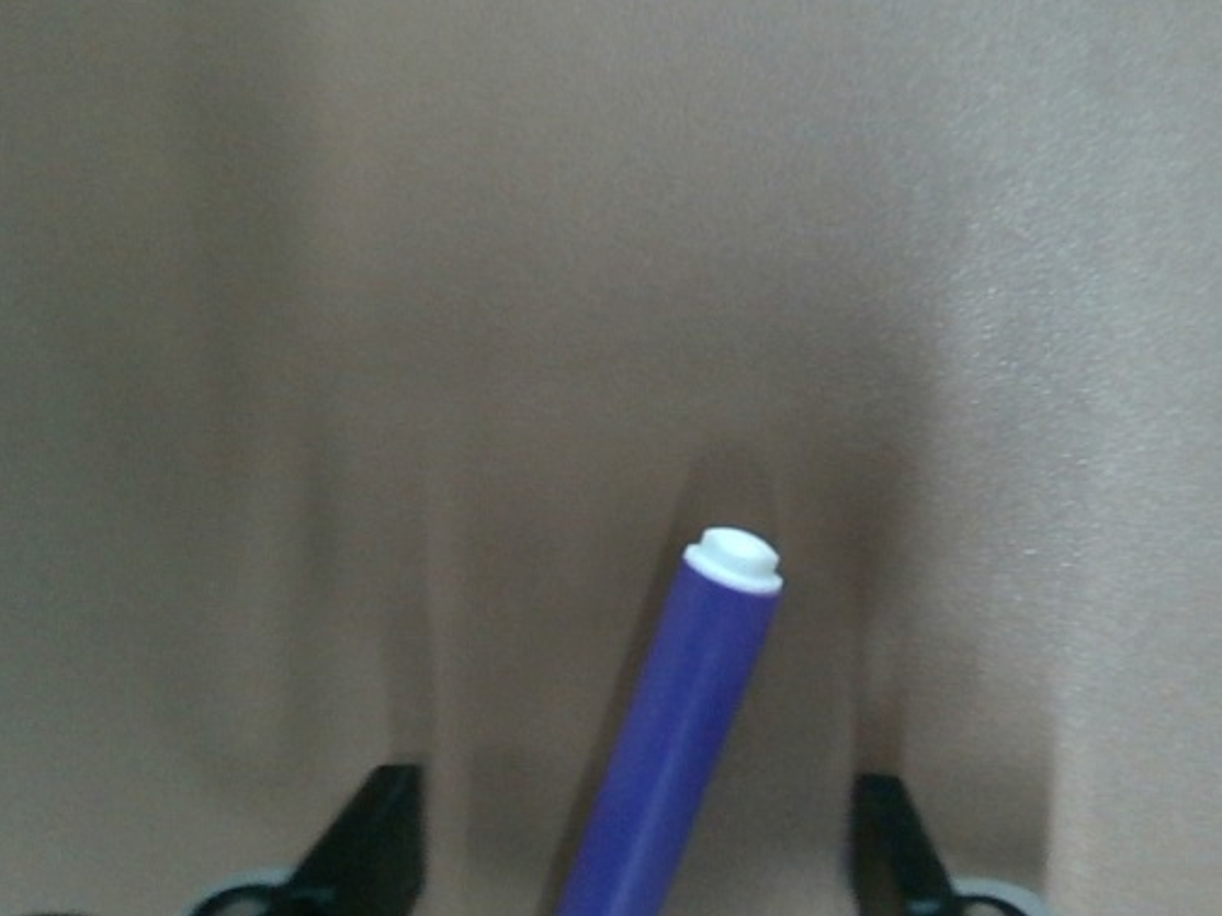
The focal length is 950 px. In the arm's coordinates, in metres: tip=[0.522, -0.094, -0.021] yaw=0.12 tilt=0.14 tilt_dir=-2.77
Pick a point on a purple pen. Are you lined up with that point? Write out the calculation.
Purple pen: at (666, 798)
Spot straight below the gripper: (636, 808)
Gap right in the picture ≈ 0.010 m
Gap up in the picture ≈ 0.015 m
Picture right, in the arm's axes = (cos(yaw), sin(yaw)) = (cos(0.12), sin(0.12)) = (0.993, 0.120)
Picture up, in the arm's axes = (-sin(yaw), cos(yaw)) = (-0.120, 0.993)
Move = gap right × picture right + gap up × picture up = 0.010 × (0.993, 0.120) + 0.015 × (-0.120, 0.993) = (0.008, 0.016) m
Target = tip + move = (0.522, -0.094) + (0.008, 0.016) = (0.530, -0.078) m
Distance to move = √(0.008² + 0.016²) = 0.018 m
Lined up (within 0.02 m)? 0.018 < 0.02, so yes
